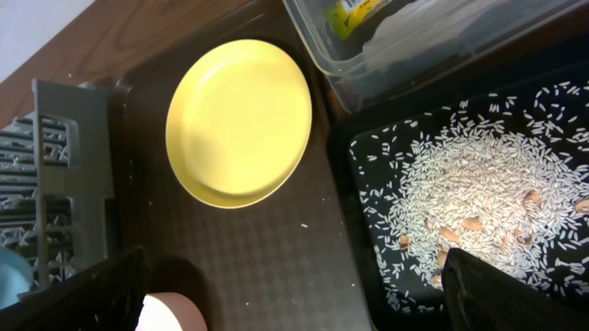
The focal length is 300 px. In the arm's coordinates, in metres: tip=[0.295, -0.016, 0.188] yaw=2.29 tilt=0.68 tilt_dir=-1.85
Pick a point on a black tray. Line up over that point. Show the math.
Black tray: at (550, 61)
Where the gripper would land: (377, 228)
Gap right in the picture: about 0.136 m
Gap up in the picture: about 0.134 m
Picture right, in the arm's axes = (cos(yaw), sin(yaw)) = (cos(2.29), sin(2.29)) = (-0.659, 0.752)
Picture up, in the arm's axes = (-sin(yaw), cos(yaw)) = (-0.752, -0.659)
Move = gap right * picture right + gap up * picture up = 0.136 * (-0.659, 0.752) + 0.134 * (-0.752, -0.659) = (-0.190, 0.014) m
New position = tip + move = (0.295, -0.016) + (-0.190, 0.014) = (0.105, -0.002) m
Distance to move = sqrt((-0.190)^2 + 0.014^2) = 0.191 m
Lined up already (within 0.02 m)? 0.191 >= 0.02, so no
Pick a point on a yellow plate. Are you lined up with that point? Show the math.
Yellow plate: at (237, 125)
Where the gripper would land: (377, 228)
Gap right in the picture: about -0.149 m
Gap up in the picture: about 0.108 m
Picture right, in the arm's axes = (cos(yaw), sin(yaw)) = (cos(2.29), sin(2.29)) = (-0.659, 0.752)
Picture up, in the arm's axes = (-sin(yaw), cos(yaw)) = (-0.752, -0.659)
Move = gap right * picture right + gap up * picture up = -0.149 * (-0.659, 0.752) + 0.108 * (-0.752, -0.659) = (0.017, -0.183) m
New position = tip + move = (0.295, -0.016) + (0.017, -0.183) = (0.312, -0.199) m
Distance to move = sqrt(0.017^2 + (-0.183)^2) = 0.184 m
Lined up (within 0.02 m)? 0.184 >= 0.02, so no
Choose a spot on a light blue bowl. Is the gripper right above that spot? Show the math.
Light blue bowl: at (15, 267)
Where the gripper would land: (377, 228)
Gap right in the picture: about -0.376 m
Gap up in the picture: about -0.052 m
Picture right, in the arm's axes = (cos(yaw), sin(yaw)) = (cos(2.29), sin(2.29)) = (-0.659, 0.752)
Picture up, in the arm's axes = (-sin(yaw), cos(yaw)) = (-0.752, -0.659)
Move = gap right * picture right + gap up * picture up = -0.376 * (-0.659, 0.752) + (-0.052) * (-0.752, -0.659) = (0.287, -0.248) m
New position = tip + move = (0.295, -0.016) + (0.287, -0.248) = (0.582, -0.264) m
Distance to move = sqrt(0.287^2 + (-0.248)^2) = 0.379 m
Lined up (within 0.02 m)? 0.379 >= 0.02, so no
